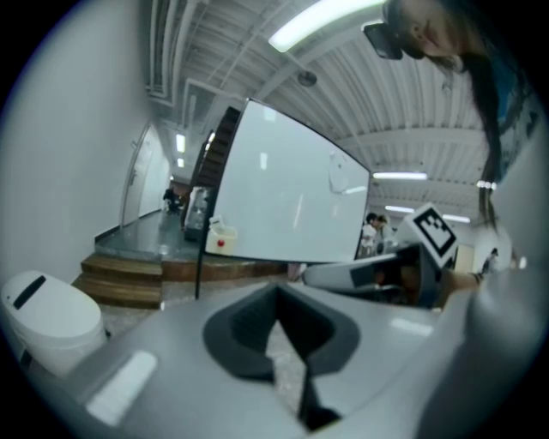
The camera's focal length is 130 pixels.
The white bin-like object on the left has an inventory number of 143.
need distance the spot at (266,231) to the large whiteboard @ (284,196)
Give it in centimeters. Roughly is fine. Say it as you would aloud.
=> Twenty-three centimetres
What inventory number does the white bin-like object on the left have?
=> Its inventory number is 143.
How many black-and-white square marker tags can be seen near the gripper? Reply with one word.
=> One
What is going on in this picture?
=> A fisheye view past a gripper shows an indoor space with a big whiteboard, a few brown steps, a white bin-like object, and some people, including one leaning in at the upper right.
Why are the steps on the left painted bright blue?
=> The steps on the left aren't bright blue; they're brown.
